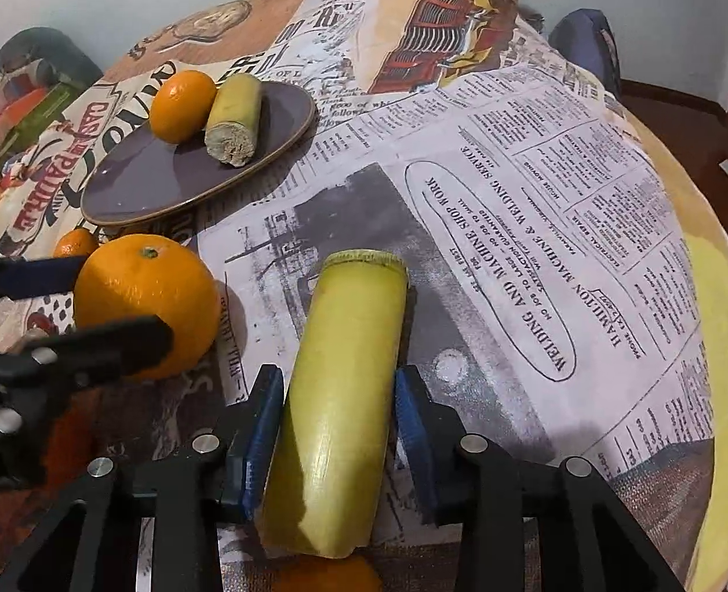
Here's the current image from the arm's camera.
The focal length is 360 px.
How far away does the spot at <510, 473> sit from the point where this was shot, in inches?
Looks like 2.7 in.
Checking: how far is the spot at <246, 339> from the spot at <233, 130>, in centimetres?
Estimated: 13.2 cm.
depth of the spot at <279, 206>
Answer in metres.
I'd say 0.191 m.
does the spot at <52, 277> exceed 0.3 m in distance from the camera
Nope
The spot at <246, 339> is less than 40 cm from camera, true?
Yep
